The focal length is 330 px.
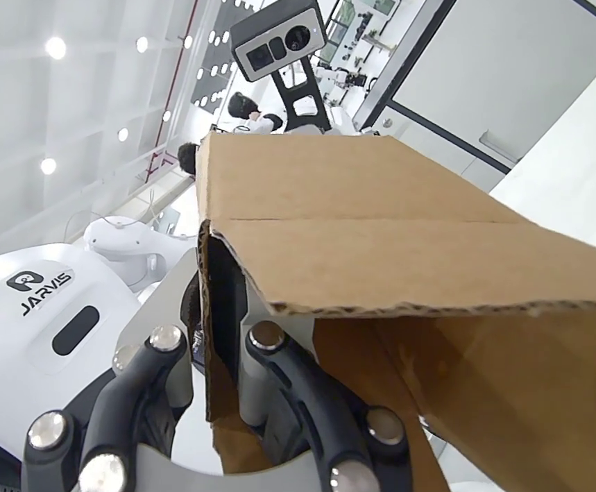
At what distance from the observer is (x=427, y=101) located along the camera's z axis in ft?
2.986

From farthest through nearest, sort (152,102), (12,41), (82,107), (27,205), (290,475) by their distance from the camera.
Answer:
(152,102), (82,107), (27,205), (12,41), (290,475)

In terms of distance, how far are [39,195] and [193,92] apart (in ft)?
12.008

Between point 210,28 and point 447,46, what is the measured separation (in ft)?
21.678

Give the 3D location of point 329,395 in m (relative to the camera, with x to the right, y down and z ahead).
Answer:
(0.006, 0.033, 0.073)

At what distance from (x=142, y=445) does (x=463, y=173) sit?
1.070 meters

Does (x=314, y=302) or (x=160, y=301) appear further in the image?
(x=160, y=301)

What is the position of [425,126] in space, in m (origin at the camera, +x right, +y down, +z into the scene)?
(0.326, -0.310, 0.940)

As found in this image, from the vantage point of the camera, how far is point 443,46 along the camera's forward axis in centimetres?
84.2

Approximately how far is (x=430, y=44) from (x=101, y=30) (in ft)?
15.866

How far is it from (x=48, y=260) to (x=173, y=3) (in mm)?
6408

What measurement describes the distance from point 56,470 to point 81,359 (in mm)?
329

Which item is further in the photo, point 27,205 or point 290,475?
point 27,205

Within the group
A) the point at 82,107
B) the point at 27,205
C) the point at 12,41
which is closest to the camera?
the point at 12,41

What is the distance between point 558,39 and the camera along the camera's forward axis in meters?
0.798

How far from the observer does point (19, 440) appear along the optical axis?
0.838 ft

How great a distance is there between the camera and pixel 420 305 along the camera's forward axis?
66mm

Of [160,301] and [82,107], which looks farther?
[82,107]

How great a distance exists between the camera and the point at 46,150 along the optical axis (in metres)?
3.760

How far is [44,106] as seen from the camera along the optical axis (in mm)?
3527

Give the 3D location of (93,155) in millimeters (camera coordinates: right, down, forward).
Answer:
(-3131, -1384, 4661)

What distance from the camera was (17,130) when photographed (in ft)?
10.802

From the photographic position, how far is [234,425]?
0.114 m
